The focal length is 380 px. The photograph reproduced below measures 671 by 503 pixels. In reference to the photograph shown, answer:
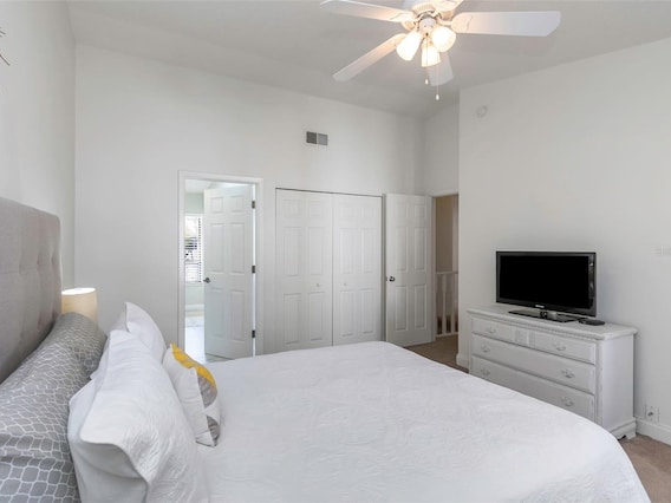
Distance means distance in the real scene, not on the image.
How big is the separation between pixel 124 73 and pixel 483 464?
153 inches

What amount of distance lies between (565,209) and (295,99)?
286cm

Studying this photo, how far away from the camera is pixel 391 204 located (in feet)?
15.7

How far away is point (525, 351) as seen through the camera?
308 centimetres

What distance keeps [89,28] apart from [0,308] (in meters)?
2.88

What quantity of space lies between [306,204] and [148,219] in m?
1.65

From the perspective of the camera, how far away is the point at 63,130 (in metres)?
2.59

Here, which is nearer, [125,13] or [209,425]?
[209,425]

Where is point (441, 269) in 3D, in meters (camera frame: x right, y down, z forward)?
(1.76, 0.31, 6.44)

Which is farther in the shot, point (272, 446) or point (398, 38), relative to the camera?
point (398, 38)

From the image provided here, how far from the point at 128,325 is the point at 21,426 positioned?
2.91 ft

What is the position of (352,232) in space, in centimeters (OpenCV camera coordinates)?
(20, -23, 461)

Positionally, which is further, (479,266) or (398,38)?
(479,266)

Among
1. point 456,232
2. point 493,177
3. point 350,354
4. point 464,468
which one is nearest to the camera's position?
point 464,468

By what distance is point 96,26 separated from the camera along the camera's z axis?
9.42 ft

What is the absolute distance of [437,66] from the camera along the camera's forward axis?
7.59 feet

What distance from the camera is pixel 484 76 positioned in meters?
3.68

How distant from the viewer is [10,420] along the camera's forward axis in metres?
0.74

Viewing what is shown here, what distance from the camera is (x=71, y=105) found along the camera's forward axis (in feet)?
9.74

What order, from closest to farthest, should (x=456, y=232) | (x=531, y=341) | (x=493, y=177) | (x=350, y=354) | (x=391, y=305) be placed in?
(x=350, y=354) < (x=531, y=341) < (x=493, y=177) < (x=391, y=305) < (x=456, y=232)

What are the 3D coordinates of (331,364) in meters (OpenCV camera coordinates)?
(-0.03, 0.67, 2.26)

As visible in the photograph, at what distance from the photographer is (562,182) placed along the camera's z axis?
334cm

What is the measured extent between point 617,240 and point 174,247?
3746 millimetres
